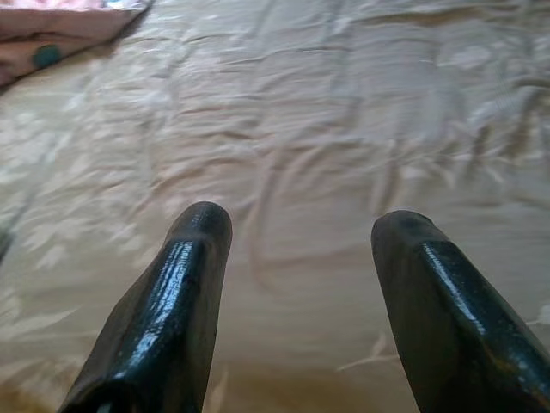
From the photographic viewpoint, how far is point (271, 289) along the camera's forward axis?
33.9cm

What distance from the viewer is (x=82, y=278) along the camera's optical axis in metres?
0.366

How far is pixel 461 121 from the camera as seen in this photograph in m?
0.440

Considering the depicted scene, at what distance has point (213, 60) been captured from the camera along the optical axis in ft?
1.957

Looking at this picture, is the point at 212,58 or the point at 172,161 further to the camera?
the point at 212,58

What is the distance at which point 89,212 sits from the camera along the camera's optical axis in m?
0.420

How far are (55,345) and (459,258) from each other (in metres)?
0.376

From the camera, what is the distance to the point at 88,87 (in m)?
0.581

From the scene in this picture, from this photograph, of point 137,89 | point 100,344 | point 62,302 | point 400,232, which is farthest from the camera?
point 137,89

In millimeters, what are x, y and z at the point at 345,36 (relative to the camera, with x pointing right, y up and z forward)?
(123, 300, 602)

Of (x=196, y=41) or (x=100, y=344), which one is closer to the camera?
(x=100, y=344)

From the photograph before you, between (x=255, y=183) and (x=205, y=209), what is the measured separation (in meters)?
0.324

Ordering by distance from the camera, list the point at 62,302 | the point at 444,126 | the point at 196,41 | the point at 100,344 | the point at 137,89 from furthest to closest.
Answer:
the point at 196,41
the point at 137,89
the point at 444,126
the point at 62,302
the point at 100,344

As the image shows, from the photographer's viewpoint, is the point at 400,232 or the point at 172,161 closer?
the point at 400,232

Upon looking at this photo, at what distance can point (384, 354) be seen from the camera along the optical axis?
0.296 m

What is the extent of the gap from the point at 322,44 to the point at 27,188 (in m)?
0.499

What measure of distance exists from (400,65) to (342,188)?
268 millimetres

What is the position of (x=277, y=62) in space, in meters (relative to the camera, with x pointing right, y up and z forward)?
(0.003, 0.242, 0.575)

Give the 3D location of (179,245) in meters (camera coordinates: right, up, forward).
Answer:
(-0.020, -0.008, 0.073)

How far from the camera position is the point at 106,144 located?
492 mm

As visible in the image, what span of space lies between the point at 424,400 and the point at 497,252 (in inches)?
12.41

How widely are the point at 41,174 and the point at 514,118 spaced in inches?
24.49

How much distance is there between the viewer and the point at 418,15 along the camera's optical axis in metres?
0.614
